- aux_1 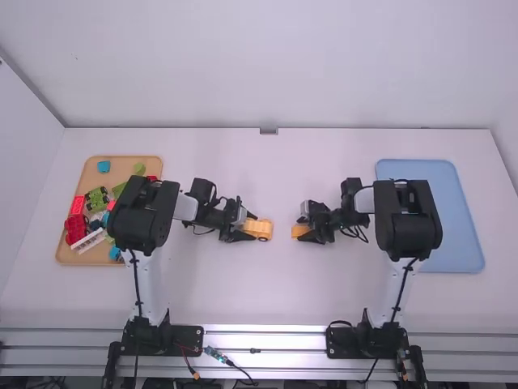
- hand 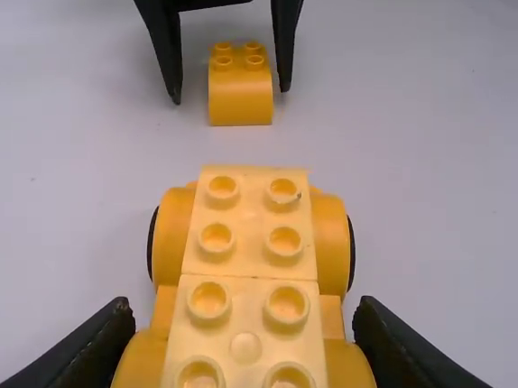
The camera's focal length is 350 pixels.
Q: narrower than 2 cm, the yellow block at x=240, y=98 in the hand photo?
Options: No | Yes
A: No
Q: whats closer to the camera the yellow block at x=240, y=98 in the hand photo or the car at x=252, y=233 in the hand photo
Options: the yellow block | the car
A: the car
